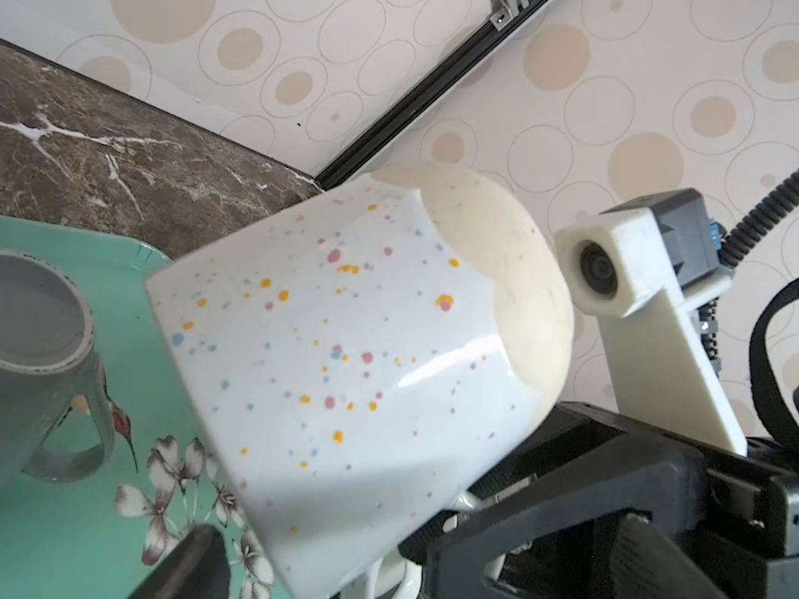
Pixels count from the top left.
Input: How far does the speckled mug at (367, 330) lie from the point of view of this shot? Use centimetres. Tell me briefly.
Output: From the lens, the speckled mug at (367, 330) is about 10.8 centimetres away.
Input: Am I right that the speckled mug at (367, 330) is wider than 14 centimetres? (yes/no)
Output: No
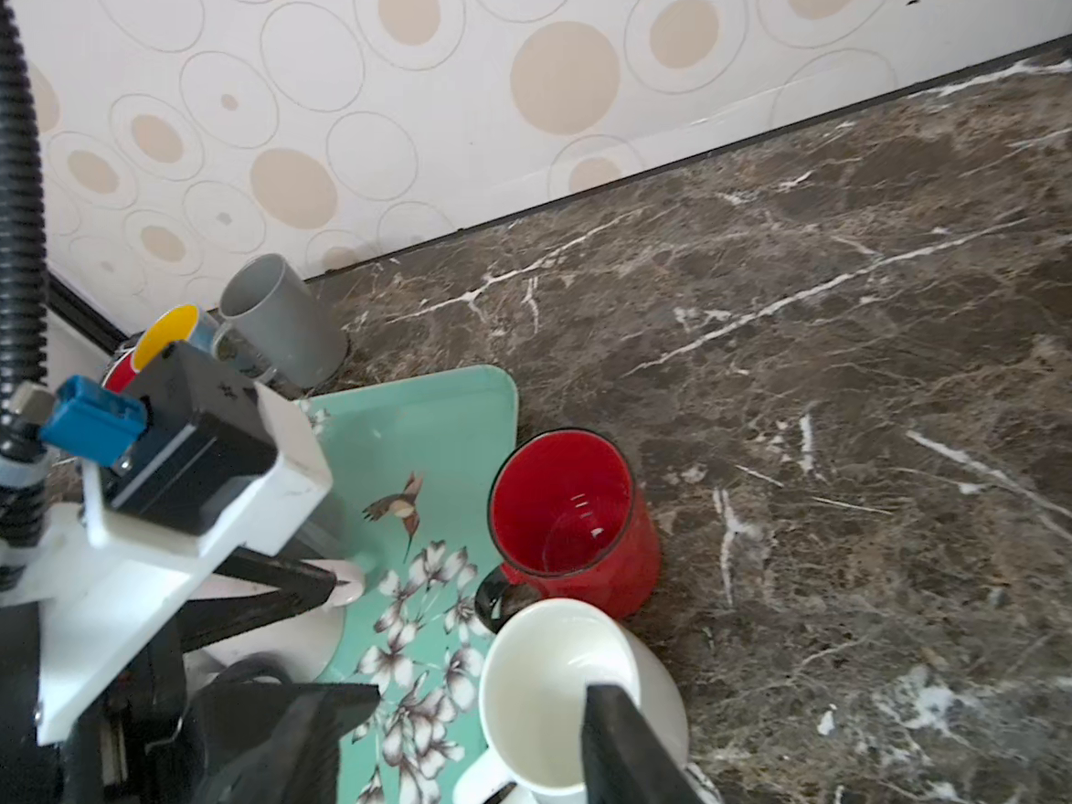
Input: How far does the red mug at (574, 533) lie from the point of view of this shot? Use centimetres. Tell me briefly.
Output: From the lens, the red mug at (574, 533) is about 42.2 centimetres away.
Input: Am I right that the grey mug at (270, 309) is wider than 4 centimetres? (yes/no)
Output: Yes
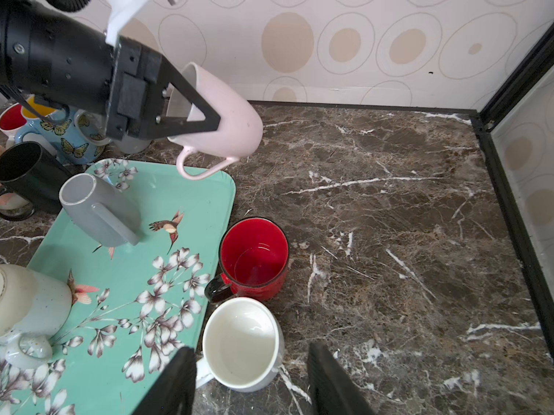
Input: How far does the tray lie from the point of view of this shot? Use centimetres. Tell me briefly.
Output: From the lens, the tray is about 36.2 centimetres away.
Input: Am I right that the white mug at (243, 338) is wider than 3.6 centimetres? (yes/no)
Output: Yes
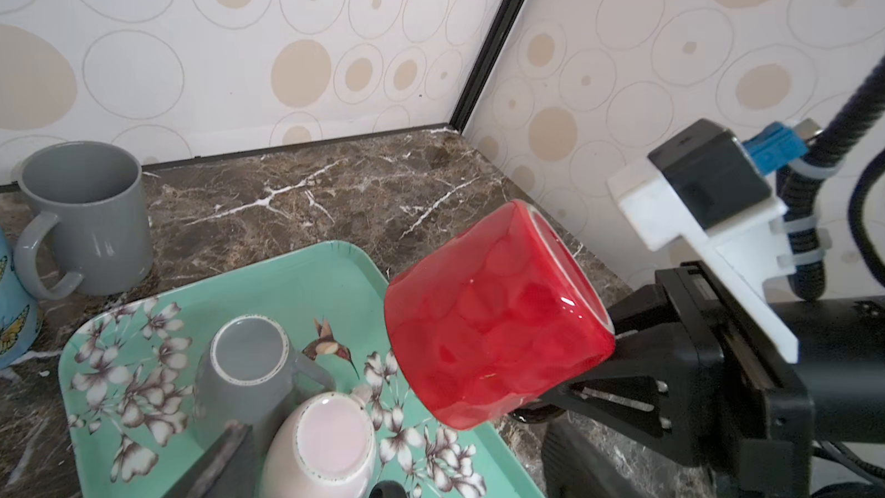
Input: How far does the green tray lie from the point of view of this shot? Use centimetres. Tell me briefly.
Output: From the lens, the green tray is about 31.9 centimetres away.
